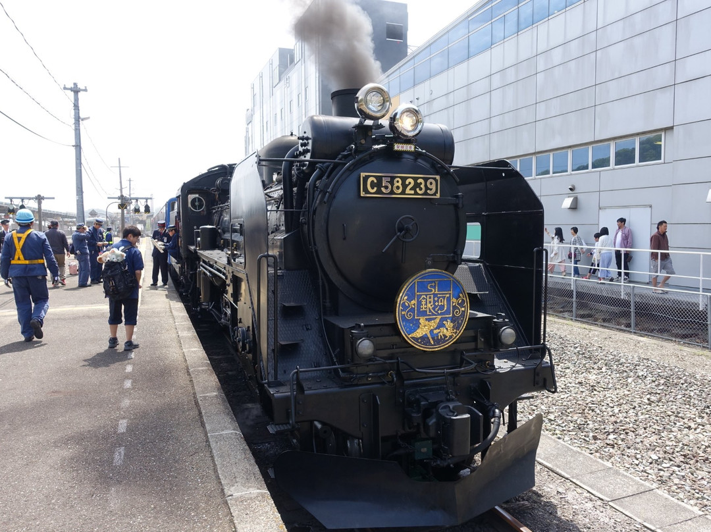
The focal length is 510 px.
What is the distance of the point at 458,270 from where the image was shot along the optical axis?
4574 mm

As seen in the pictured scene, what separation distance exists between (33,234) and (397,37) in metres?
21.3

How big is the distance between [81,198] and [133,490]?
688 inches

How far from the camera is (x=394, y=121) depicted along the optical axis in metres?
3.79

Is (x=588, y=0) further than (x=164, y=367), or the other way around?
(x=588, y=0)

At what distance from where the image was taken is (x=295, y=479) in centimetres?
316

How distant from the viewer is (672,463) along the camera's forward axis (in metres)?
4.01

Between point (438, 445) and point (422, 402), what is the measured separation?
11.8 inches

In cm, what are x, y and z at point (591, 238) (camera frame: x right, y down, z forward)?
(688, -82, 1478)

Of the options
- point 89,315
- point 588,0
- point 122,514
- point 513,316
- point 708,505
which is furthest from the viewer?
point 588,0

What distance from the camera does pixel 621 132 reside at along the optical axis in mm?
13445

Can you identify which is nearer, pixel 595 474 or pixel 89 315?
pixel 595 474

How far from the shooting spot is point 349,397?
3215mm

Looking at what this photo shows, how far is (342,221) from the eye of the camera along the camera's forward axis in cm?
362

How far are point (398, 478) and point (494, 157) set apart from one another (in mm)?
16412

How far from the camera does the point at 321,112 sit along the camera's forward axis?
25594 mm

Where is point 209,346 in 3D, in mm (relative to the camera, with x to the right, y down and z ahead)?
(-2323, 1279, 8047)

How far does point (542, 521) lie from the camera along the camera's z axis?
3.40 m

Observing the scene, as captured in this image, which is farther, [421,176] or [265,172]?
[265,172]

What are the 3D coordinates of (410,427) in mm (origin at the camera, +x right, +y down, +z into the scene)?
(364, 1071, 3361)

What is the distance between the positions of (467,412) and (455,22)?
65.6ft

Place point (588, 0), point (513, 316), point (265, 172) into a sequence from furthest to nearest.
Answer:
point (588, 0), point (265, 172), point (513, 316)

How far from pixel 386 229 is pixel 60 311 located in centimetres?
747
